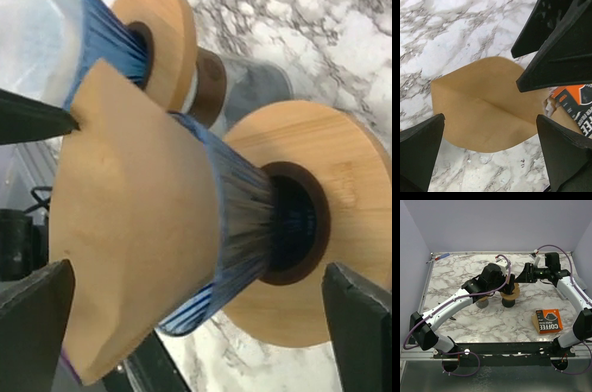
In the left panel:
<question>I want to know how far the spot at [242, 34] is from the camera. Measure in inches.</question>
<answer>17.9 inches</answer>
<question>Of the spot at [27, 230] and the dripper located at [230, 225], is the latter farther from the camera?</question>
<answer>no</answer>
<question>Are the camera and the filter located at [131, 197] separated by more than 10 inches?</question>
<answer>no</answer>
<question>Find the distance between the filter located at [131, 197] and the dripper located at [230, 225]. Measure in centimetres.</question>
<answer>3.8 centimetres</answer>
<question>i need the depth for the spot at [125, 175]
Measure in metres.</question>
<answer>0.172 metres</answer>
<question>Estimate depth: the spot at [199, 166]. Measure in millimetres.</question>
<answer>174 millimetres</answer>
